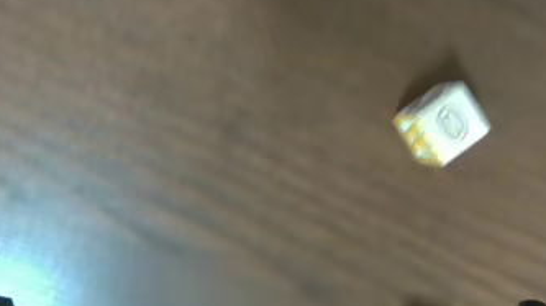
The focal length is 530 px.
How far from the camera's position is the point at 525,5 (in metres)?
0.31

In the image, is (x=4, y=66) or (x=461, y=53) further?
(x=461, y=53)

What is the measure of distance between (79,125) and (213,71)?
75 millimetres

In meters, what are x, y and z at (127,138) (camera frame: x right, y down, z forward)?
(-0.076, -0.008, 0.275)

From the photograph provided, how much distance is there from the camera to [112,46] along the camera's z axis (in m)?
0.27

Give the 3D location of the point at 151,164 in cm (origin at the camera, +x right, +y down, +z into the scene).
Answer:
(-6.4, 0.6, 27.8)

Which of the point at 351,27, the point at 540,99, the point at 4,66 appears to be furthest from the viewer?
the point at 540,99

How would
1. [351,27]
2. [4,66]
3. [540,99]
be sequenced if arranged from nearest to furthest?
[4,66]
[351,27]
[540,99]

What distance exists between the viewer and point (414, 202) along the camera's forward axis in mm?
302

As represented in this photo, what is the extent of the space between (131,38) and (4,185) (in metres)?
0.10

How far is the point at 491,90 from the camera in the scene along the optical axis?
306mm

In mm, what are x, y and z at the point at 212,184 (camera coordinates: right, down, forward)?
(-32, 16, 284)

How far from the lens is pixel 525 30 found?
1.008ft

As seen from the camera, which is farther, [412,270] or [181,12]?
[412,270]

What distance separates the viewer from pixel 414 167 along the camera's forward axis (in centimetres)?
30.1

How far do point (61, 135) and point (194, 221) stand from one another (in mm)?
82

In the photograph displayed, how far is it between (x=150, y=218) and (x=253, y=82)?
90 millimetres

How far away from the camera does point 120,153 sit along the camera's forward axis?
0.28 metres

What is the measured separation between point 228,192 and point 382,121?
0.306 feet

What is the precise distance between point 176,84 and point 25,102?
77 mm

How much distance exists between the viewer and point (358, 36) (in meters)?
0.29

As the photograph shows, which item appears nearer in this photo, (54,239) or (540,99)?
(54,239)

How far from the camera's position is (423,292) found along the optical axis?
307 millimetres
